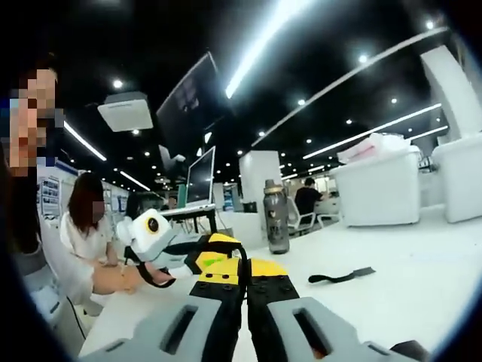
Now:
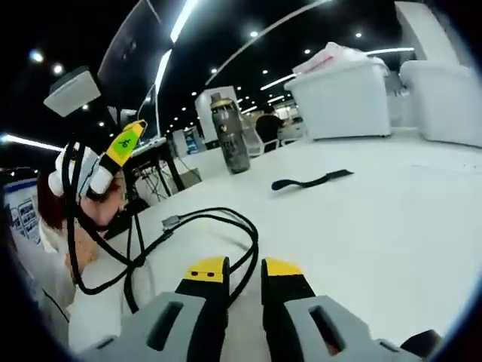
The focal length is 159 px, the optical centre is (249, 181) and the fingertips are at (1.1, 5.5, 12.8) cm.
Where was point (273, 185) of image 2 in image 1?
[309, 278]
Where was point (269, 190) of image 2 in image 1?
[306, 281]
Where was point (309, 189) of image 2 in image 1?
[337, 283]
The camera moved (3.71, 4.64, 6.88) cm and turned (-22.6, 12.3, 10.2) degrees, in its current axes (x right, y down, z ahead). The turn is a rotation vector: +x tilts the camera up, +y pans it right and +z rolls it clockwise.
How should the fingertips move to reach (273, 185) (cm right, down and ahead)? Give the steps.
Match in image 1: (309, 278)
Lens distortion: too large to triangulate
Estimated depth: about 24.5 cm
Right of the camera = (x - centre x) * depth / focal length = (273 - 249) * 24.5 / 159 = 3.7 cm
Down from the camera = (y - centre y) * depth / focal length = (185 - 181) * 24.5 / 159 = 0.6 cm
From the fingertips = (right, down, depth) - fingertips = (3.7, 0.6, 24.5) - (1.1, 5.5, 12.8) = (2.6, -4.9, 11.7) cm
Is that point where the fingertips would close? no
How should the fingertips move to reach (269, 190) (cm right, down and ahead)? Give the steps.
Match in image 1: (306, 281)
Lens distortion: too large to triangulate
Estimated depth: about 27.2 cm
Right of the camera = (x - centre x) * depth / focal length = (269 - 249) * 27.2 / 159 = 3.4 cm
Down from the camera = (y - centre y) * depth / focal length = (190 - 181) * 27.2 / 159 = 1.5 cm
From the fingertips = (right, down, depth) - fingertips = (3.4, 1.5, 27.2) - (1.1, 5.5, 12.8) = (2.3, -4.0, 14.4) cm
Is that point where the fingertips would close? no
